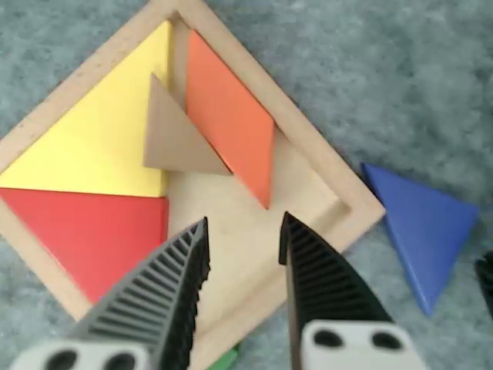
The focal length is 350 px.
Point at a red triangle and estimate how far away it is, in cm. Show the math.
Pixel: (85, 232)
Edges: (79, 286), (84, 194)
Size in pixels = √((84 − 79)² + (286 − 194)²) = 92 px
Physical size ≈ 3.8 cm
Distance = focal length × physical size / size in pixels = 350 × 3.8 / 92 = 14.5 cm
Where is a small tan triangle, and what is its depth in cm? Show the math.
Pixel: (178, 139)
Edges: (143, 162), (192, 124)
Size in pixels = √((192 − 143)² + (162 − 124)²) = 62 px
Physical size ≈ 2.5 cm
Distance = focal length × physical size / size in pixels = 350 × 2.5 / 62 = 14.1 cm
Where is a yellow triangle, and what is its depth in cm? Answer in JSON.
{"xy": [93, 147], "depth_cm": 14.1}
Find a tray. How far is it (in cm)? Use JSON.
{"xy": [316, 154], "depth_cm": 14.3}
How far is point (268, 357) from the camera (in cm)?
15.3
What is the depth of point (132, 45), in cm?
14.0
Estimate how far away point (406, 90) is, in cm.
14.6
